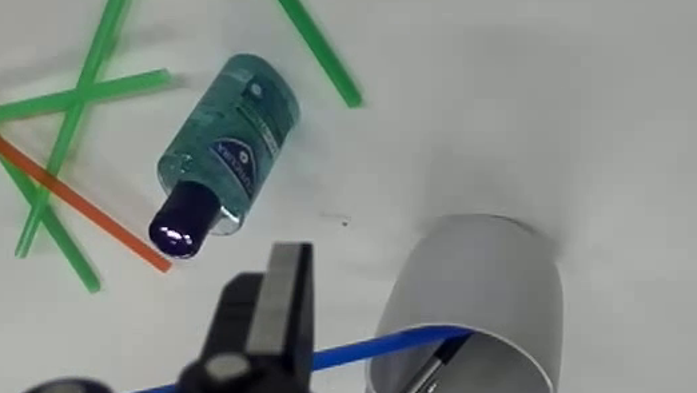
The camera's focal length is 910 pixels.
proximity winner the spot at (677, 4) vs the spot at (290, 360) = The spot at (290, 360).
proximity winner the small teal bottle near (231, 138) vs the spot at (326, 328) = The small teal bottle near (231, 138).
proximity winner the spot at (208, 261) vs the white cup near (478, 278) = The white cup near (478, 278).
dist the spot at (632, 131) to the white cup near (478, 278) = 0.10 m.
